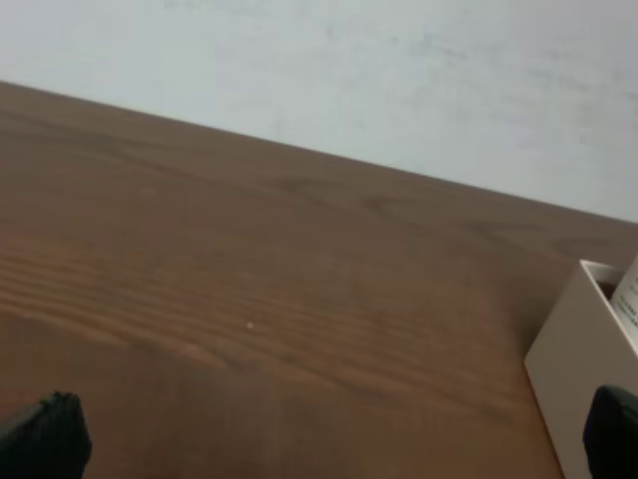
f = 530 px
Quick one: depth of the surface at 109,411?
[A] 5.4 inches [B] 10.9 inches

[B] 10.9 inches

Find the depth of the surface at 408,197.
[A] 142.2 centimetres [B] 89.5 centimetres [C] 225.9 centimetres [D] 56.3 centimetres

[D] 56.3 centimetres

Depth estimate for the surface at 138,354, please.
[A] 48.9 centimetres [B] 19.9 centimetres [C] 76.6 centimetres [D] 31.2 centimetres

[D] 31.2 centimetres

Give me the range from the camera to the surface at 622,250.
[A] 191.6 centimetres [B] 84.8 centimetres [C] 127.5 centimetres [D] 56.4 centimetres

[D] 56.4 centimetres

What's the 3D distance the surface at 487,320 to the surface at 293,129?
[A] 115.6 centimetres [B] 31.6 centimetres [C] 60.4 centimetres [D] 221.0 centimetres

[B] 31.6 centimetres

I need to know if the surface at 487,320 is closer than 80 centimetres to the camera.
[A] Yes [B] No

[A] Yes

